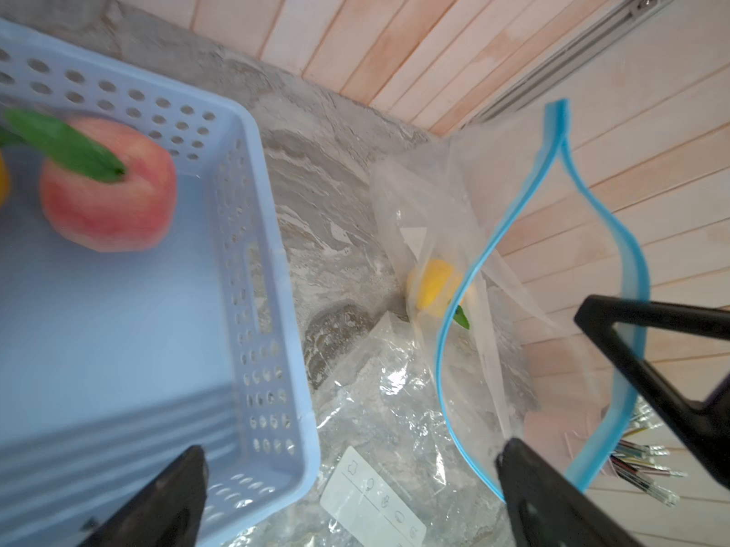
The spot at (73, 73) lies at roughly 17.1 cm from the camera.
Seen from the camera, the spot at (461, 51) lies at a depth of 47.9 cm.
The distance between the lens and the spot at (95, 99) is 18.6 cm.
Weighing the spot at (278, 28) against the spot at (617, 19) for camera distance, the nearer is the spot at (278, 28).
